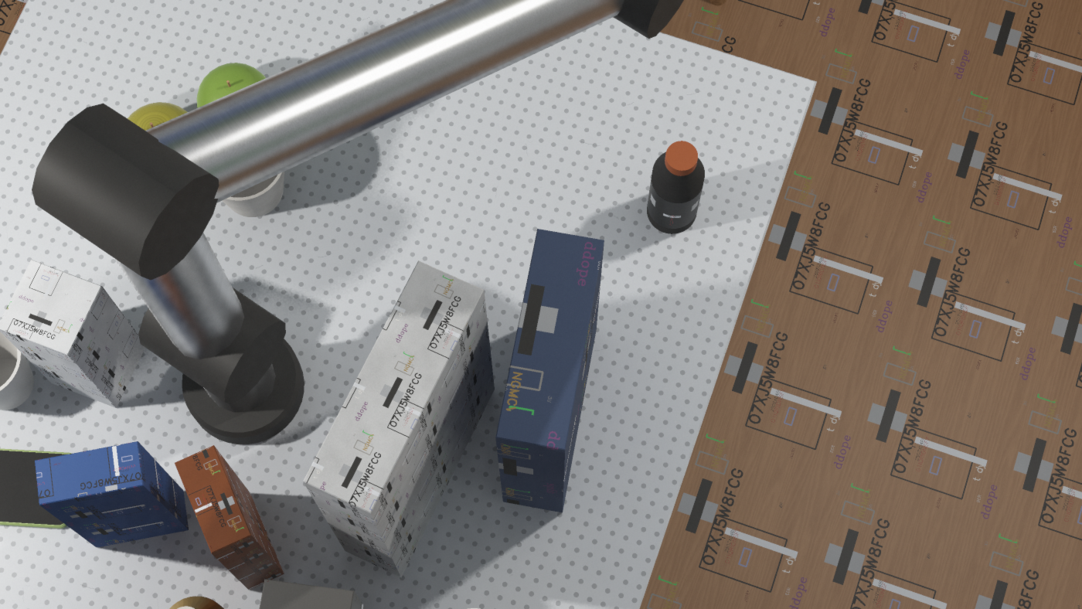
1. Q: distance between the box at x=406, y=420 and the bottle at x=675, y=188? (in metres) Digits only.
0.41
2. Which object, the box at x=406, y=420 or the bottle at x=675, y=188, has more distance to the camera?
bottle
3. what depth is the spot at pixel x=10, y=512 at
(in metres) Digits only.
1.65
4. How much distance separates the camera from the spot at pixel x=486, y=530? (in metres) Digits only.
1.65
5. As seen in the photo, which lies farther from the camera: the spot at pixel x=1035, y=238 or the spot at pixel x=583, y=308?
spot at pixel x=1035, y=238
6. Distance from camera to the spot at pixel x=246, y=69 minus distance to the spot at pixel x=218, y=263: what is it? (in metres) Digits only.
0.34
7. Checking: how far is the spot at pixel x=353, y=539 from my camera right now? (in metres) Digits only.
1.54
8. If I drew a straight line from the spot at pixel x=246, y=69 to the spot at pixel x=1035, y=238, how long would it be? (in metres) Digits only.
1.30
